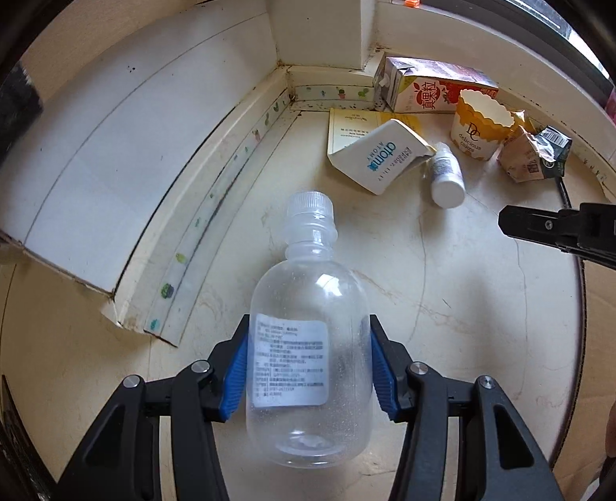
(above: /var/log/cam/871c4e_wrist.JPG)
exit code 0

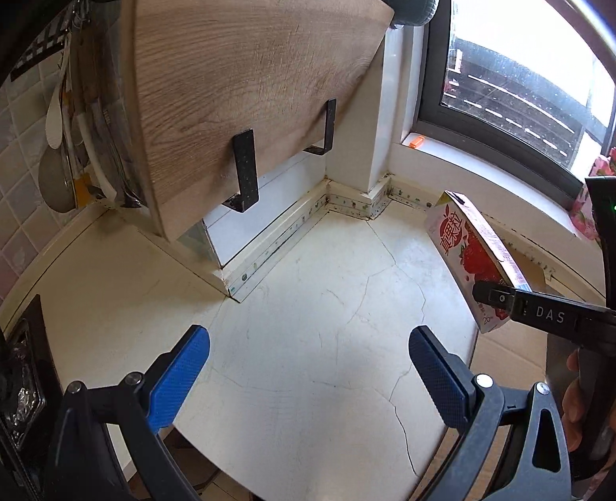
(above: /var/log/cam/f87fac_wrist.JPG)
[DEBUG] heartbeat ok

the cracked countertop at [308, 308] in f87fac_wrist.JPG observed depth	312 mm
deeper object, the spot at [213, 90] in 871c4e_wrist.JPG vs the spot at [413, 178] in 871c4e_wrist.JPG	the spot at [413, 178] in 871c4e_wrist.JPG
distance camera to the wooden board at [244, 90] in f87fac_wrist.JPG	138 mm
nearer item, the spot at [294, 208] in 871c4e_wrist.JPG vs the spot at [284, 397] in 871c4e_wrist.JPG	the spot at [284, 397] in 871c4e_wrist.JPG
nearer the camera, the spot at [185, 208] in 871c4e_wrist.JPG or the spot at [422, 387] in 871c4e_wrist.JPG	the spot at [422, 387] in 871c4e_wrist.JPG
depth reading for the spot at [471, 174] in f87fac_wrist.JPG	366 mm
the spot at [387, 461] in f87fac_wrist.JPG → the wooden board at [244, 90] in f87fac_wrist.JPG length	355 mm
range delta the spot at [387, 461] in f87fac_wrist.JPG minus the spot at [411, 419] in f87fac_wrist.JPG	-32 mm
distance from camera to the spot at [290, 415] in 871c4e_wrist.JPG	79 mm
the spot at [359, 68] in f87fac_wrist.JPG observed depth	242 mm
